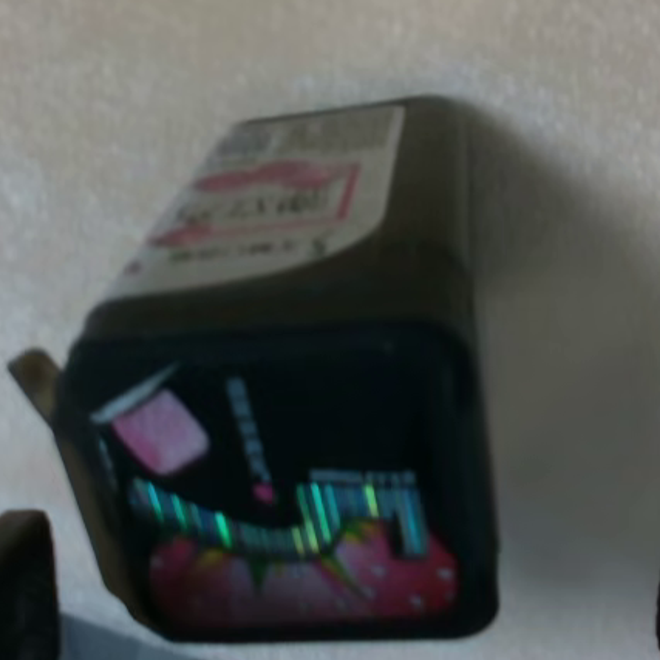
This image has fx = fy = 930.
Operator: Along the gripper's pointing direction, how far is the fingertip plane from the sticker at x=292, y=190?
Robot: 1.7 centimetres
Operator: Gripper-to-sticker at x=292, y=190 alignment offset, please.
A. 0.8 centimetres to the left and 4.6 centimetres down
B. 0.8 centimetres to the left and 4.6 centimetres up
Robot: B.
